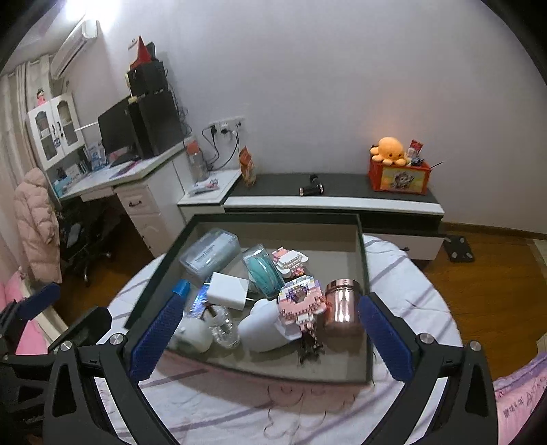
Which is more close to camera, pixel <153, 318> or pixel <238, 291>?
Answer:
pixel <153, 318>
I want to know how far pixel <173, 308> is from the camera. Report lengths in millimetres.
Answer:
96
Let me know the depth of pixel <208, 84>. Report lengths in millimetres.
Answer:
996
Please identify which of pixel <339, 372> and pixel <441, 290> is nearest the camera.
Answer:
pixel <339, 372>
